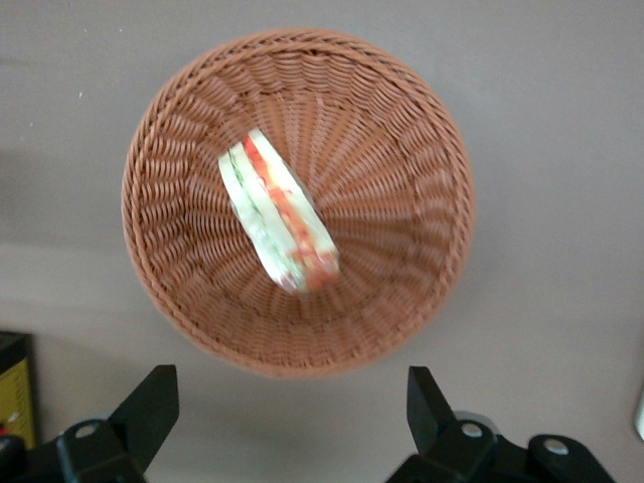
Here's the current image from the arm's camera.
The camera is 37.6 cm above the work surface.
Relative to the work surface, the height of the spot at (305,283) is 13.1 cm.
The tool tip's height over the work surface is 22.9 cm.
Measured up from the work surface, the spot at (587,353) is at 0.0 cm.
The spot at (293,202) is 9.5 cm above the work surface.
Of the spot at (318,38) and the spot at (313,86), the spot at (318,38) is higher.
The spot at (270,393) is 0.0 cm above the work surface.
